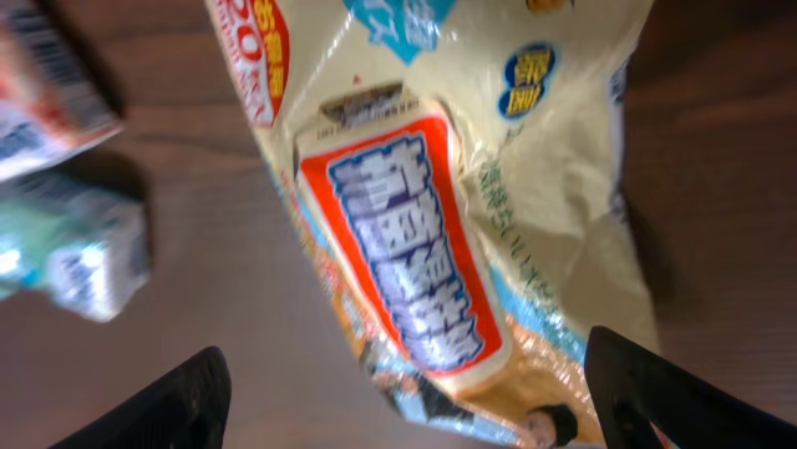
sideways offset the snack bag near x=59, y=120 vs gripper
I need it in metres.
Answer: 0.113m left
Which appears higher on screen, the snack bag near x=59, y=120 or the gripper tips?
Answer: the snack bag near x=59, y=120
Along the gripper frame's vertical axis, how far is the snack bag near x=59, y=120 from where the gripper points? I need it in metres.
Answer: 0.047m up
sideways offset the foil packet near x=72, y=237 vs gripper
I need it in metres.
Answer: 0.126m left
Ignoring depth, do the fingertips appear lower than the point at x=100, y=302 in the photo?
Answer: yes
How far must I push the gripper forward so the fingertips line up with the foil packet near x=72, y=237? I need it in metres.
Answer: approx. 0.066m
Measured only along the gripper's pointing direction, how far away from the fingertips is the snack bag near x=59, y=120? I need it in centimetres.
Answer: approx. 6.4cm
